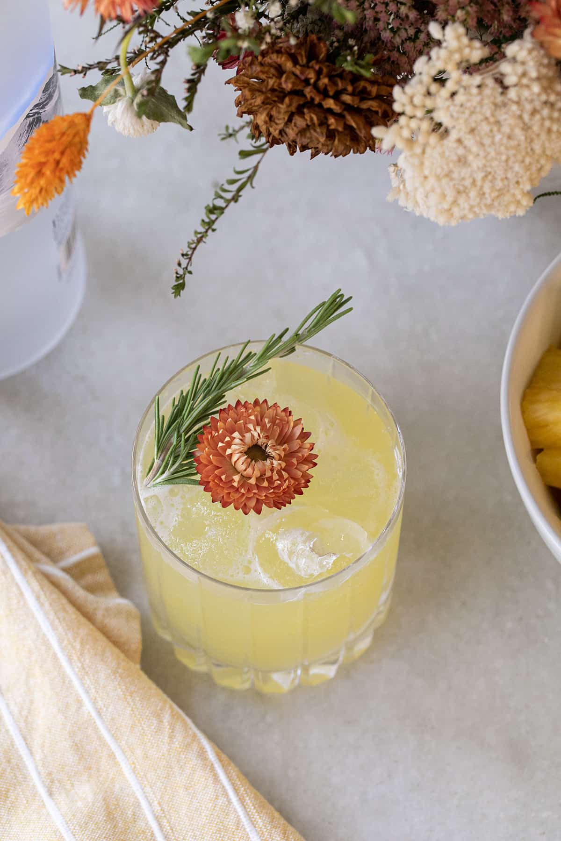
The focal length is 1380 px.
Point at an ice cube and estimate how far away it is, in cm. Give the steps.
Location: (304, 552)
Endpoints: (278, 535), (328, 568)
Apparent size = √((328 - 278)² + (568 - 535)²) = 60 px
Real size ≈ 1.9 cm
Depth = focal length × real size / apparent size = 1380 × 1.9 / 60 = 43.7 cm
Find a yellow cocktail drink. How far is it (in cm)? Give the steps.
Location: (289, 551)
Endpoints: (216, 680), (357, 374)
Apparent size = √((357 - 216)² + (680 - 374)²) = 337 px
Real size ≈ 10.8 cm
Depth = focal length × real size / apparent size = 1380 × 10.8 / 337 = 44.2 cm
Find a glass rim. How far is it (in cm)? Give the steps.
Location: (272, 588)
Endpoints: (133, 458), (401, 505)
Apparent size = √((401 - 133)² + (505 - 458)²) = 272 px
Real size ≈ 8.3 cm
Depth = focal length × real size / apparent size = 1380 × 8.3 / 272 = 42.1 cm
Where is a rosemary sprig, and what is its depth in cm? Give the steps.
Location: (216, 390)
Endpoints: (144, 483), (339, 289)
Apparent size = √((339 - 144)² + (483 - 289)²) = 275 px
Real size ≈ 8.6 cm
Depth = focal length × real size / apparent size = 1380 × 8.6 / 275 = 43.2 cm
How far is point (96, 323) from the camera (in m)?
0.545
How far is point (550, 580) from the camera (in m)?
0.496
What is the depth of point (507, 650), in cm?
48.6
